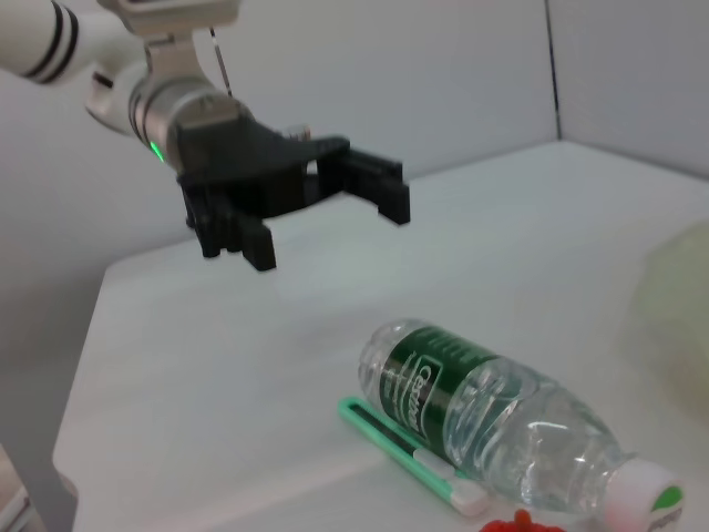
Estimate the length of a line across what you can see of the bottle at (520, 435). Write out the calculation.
Real size: about 5.8 cm
Edge pixels: (488, 487), (555, 381)
Apparent size = sqrt((555 - 488)^2 + (487 - 381)^2) = 125 px
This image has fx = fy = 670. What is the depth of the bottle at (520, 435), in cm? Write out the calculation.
Depth = focal length * real size / apparent size = 670 * 5.8 / 125 = 31.1 cm
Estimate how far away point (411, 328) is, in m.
0.37
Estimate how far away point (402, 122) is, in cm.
83.3
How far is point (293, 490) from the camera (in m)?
0.36
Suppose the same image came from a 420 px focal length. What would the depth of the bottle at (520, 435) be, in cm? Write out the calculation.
Depth = focal length * real size / apparent size = 420 * 5.8 / 125 = 19.5 cm
